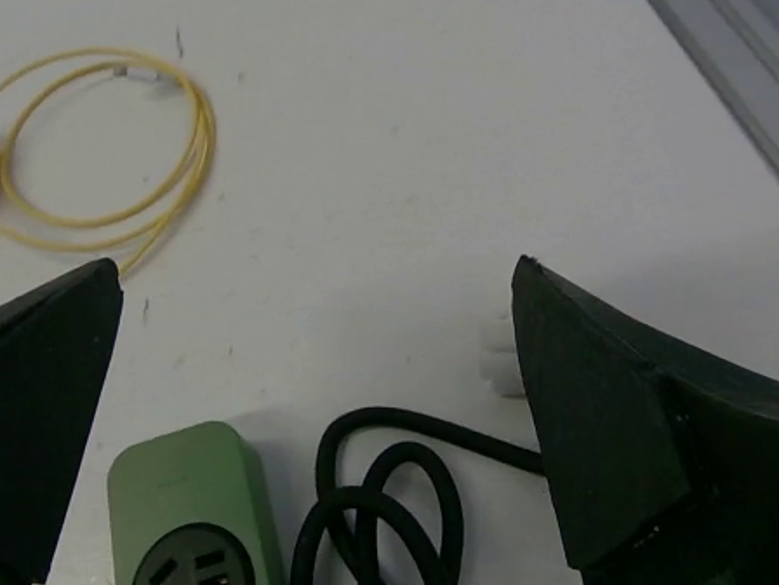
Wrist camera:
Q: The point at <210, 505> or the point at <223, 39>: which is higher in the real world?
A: The point at <210, 505>.
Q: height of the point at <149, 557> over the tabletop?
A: 30 millimeters.
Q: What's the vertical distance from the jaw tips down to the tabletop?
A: 118 millimeters.
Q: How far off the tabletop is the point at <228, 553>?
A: 32 millimeters.
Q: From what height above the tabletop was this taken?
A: 249 millimeters.
